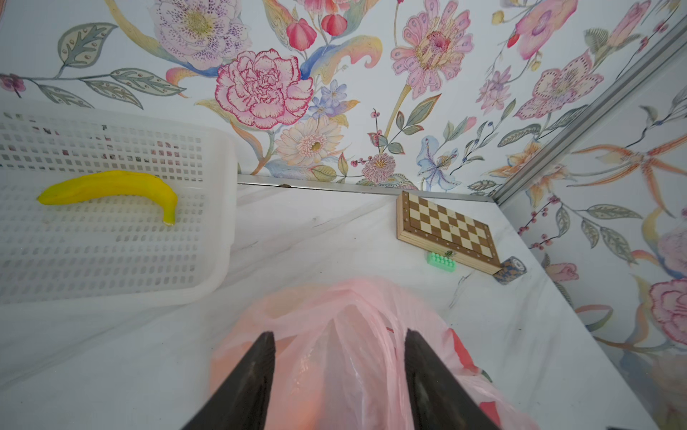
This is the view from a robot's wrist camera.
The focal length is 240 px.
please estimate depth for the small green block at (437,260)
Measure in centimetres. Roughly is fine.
about 50 centimetres
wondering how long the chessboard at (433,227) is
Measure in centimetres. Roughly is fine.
about 25 centimetres
